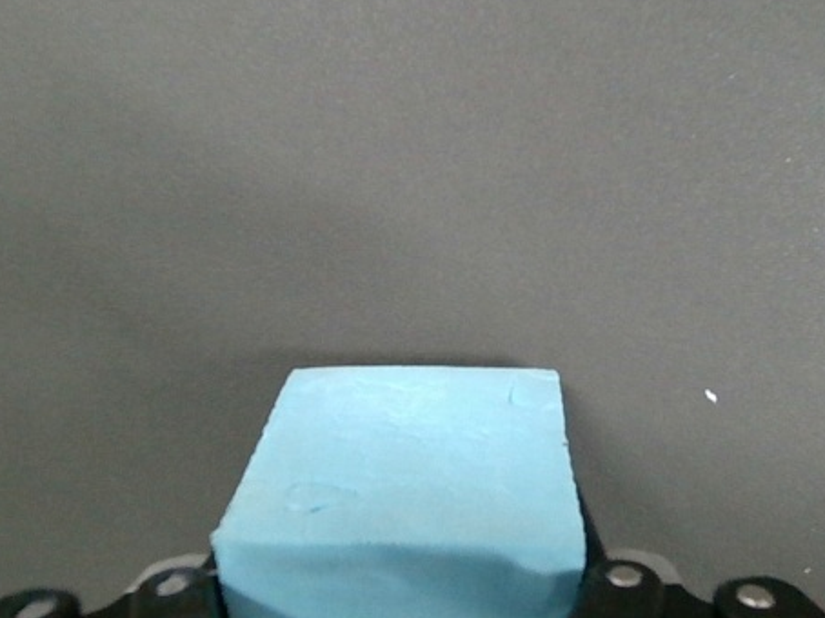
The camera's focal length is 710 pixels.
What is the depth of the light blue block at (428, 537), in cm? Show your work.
Actual size ≈ 5.9 cm
Endpoints: (213, 537), (584, 537)
Apparent size = 584 − 213 = 371 px
Depth = focal length × actual size / apparent size = 710 × 5.9 / 371 = 11.3 cm
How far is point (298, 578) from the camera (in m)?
0.111
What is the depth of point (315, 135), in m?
0.172
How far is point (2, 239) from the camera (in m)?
0.182
